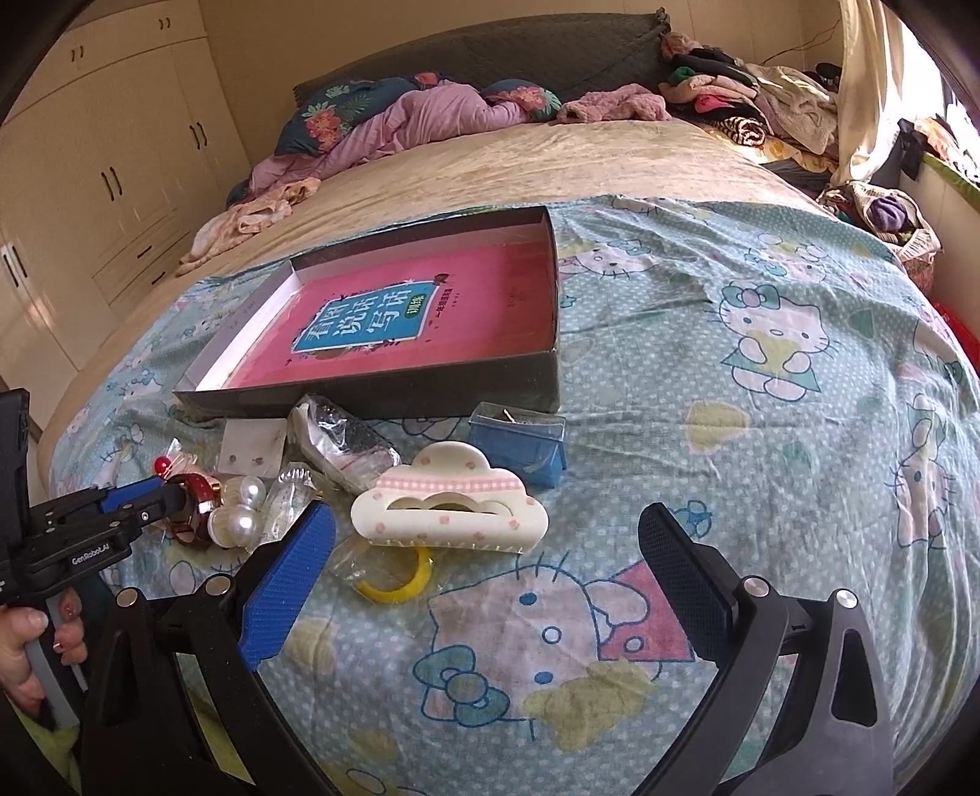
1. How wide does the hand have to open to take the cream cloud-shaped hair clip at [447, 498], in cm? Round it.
4
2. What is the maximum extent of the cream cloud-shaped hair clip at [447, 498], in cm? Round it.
7
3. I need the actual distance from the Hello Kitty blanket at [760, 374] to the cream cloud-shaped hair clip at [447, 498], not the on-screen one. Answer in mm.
183
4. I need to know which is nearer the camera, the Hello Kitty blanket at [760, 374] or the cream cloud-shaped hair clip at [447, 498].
cream cloud-shaped hair clip
